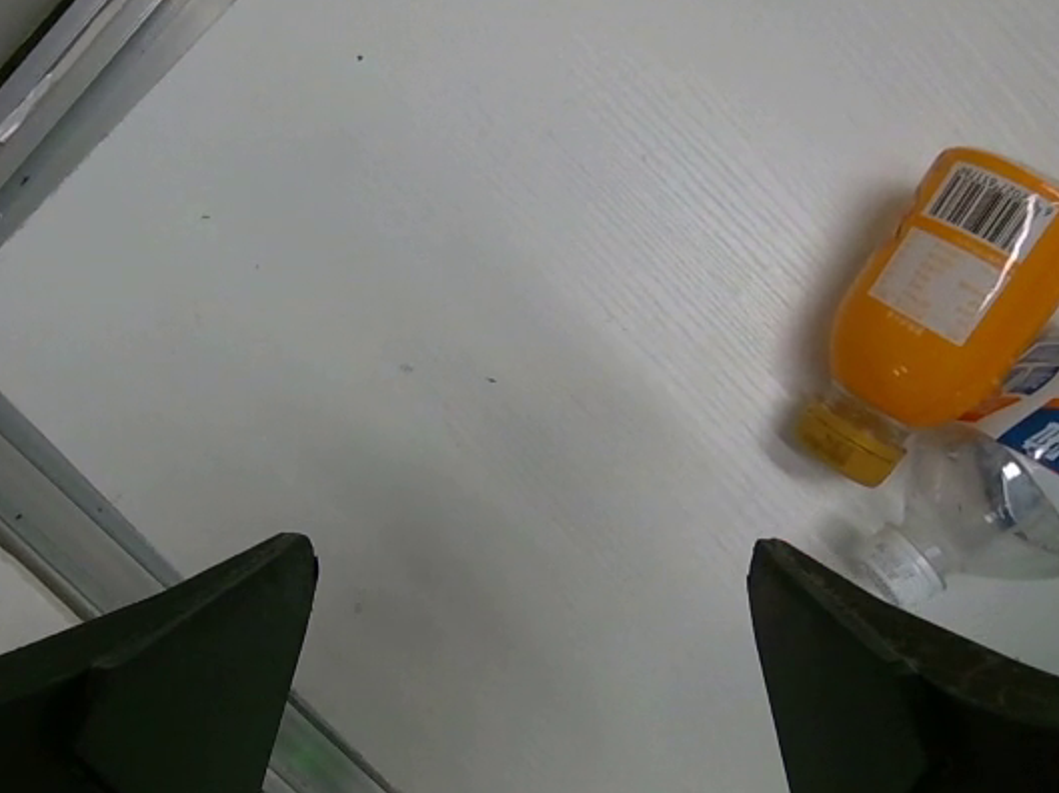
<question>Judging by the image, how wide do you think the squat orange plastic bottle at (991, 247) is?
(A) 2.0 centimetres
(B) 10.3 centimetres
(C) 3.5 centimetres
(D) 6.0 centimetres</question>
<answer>D</answer>
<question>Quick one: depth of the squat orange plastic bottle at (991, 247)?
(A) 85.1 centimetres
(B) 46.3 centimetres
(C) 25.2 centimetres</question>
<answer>C</answer>
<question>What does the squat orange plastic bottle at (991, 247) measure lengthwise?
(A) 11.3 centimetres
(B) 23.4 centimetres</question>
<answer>A</answer>
